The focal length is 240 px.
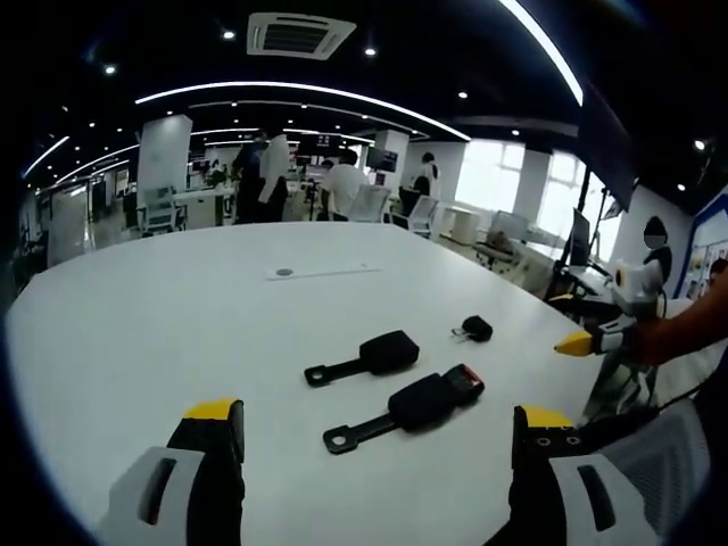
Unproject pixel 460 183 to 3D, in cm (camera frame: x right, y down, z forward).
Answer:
(200.5, -256.5, 497.0)

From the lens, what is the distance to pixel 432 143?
5344mm

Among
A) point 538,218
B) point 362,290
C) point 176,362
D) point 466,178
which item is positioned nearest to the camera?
point 176,362

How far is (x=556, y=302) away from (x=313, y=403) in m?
0.353

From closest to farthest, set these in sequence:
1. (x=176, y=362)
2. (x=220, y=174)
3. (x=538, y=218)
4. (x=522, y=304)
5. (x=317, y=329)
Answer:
(x=176, y=362), (x=317, y=329), (x=522, y=304), (x=220, y=174), (x=538, y=218)

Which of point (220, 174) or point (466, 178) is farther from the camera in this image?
point (466, 178)

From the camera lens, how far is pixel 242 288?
17.60 inches

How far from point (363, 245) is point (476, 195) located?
15.917 ft

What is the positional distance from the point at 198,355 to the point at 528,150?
5315 millimetres

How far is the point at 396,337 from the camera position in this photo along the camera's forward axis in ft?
1.103

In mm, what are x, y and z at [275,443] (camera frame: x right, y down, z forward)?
(-99, 150, 193)

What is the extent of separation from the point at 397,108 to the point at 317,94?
1.643 metres

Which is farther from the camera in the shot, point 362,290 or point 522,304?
point 522,304

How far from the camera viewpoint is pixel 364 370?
31.1 centimetres

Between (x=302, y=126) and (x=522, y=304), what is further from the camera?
(x=302, y=126)

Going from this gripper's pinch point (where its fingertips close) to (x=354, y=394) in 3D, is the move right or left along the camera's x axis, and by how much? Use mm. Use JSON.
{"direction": "left", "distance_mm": 28}

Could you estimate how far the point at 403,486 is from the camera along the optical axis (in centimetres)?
17.2

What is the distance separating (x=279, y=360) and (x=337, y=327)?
4.63 inches

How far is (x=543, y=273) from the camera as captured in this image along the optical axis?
1954mm

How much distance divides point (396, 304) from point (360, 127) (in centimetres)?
679.4

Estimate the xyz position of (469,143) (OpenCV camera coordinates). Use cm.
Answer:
(220.8, -348.1, 451.0)

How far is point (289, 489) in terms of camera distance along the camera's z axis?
0.152 meters

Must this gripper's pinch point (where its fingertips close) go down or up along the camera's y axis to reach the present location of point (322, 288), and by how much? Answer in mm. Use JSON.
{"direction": "up", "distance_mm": 69}

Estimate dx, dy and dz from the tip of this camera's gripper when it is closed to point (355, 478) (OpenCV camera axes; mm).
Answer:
(-21, 114, 60)

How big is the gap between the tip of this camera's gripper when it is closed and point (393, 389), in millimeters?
184

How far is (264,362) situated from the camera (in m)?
0.288

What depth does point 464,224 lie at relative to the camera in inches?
165.98
